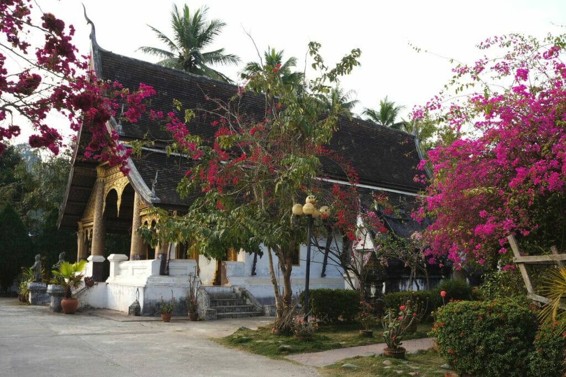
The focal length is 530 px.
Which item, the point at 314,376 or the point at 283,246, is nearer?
the point at 314,376

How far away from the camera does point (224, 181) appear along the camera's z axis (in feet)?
38.4

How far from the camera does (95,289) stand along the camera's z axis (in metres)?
17.8

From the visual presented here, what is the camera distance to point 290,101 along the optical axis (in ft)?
35.9

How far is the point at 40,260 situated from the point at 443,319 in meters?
17.8

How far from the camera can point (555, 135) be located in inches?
316

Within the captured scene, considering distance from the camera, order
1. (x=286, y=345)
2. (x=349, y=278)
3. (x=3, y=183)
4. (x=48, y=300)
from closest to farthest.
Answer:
(x=286, y=345)
(x=349, y=278)
(x=48, y=300)
(x=3, y=183)

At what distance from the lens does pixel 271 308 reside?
1600 centimetres

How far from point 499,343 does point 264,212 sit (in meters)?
5.61

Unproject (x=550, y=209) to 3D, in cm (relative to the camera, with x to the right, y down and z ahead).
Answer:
(422, 33, 845)

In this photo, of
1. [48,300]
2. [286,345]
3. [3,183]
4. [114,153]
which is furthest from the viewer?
[3,183]

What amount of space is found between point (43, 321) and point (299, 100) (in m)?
8.61

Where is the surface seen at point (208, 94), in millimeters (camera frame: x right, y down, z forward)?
(-2816, -3523, 20109)

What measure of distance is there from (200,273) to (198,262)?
0.45 meters

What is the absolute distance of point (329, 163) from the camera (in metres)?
20.3

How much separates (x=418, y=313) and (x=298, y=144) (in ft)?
17.8

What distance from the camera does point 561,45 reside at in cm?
892

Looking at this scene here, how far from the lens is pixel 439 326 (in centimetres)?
756

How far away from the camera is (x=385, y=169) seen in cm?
2320

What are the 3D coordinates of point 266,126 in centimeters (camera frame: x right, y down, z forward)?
(-38, -142, 1235)

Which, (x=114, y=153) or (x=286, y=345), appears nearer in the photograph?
(x=114, y=153)

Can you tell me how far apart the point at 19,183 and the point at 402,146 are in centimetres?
2105

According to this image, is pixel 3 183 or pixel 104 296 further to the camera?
pixel 3 183
